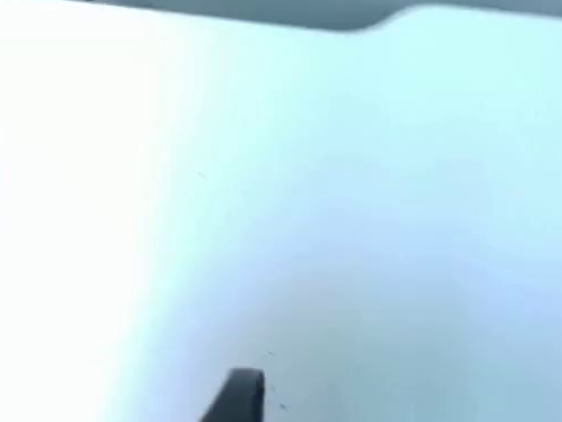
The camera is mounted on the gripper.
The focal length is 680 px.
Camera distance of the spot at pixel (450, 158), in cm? 42
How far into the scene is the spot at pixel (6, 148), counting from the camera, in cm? 45
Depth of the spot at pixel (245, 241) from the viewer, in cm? 41
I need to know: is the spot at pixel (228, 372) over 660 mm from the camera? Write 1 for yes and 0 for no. 0
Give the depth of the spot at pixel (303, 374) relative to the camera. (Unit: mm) 387
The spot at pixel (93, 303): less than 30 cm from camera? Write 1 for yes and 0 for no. 0
